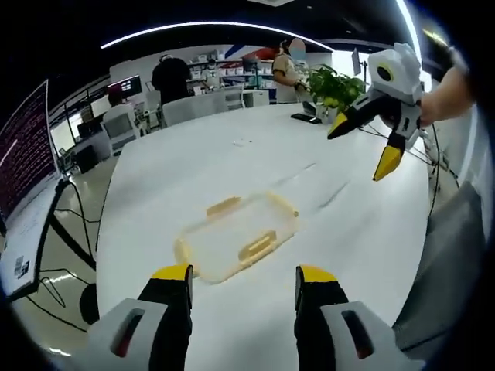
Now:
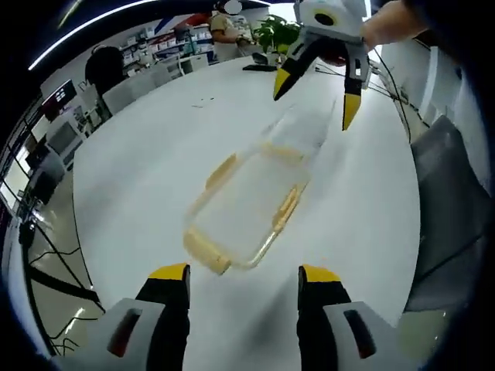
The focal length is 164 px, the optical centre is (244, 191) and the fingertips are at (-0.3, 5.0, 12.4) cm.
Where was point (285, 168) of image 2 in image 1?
[277, 219]
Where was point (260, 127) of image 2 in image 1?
[274, 179]
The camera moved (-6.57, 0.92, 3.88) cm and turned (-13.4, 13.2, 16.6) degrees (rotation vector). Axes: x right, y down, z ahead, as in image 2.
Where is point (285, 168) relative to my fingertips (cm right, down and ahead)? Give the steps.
Same point in image 1: (277, 219)
Lens distortion: small
With the camera's turn undone = (277, 219) rotated by (13.4, -13.2, -16.6) degrees = (240, 176)
Shift in x = 240 - 285 = -45 px
Pixels from centre = 240 - 244 = -4 px
Depth = (focal length * move right - pixels from centre * move ahead) / shift = (164 * (-6.57) - (-4) * 3.88) / (-45) = (-1077.48 - (-15.52)) / (-45) = -1061.96 / (-45) = 23.6 cm
Right of the camera = (x - centre x) * depth / focal length = (285 - 244) * 23.6 / 164 = 5.9 cm
Down from the camera = (y - centre y) * depth / focal length = (168 - 191) * 23.6 / 164 = -3.3 cm
From the fingertips = (right, down, depth) - fingertips = (5.9, -3.3, 23.6) - (-0.3, 5.0, 12.4) = (6.2, -8.3, 11.2) cm
Between the fingers? no
